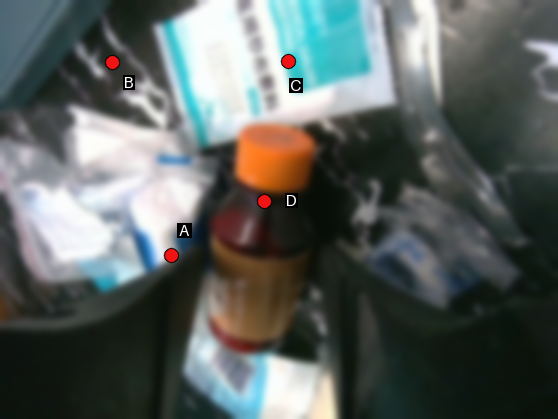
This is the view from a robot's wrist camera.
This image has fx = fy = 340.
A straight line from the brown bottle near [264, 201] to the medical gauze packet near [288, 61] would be 5.5 centimeters long.
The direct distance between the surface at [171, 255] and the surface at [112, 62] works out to 12.0 centimeters.
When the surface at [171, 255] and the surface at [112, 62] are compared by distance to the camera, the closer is the surface at [171, 255].
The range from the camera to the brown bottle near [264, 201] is 12.3 centimeters.
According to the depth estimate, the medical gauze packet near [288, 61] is 13.1 centimeters from the camera.
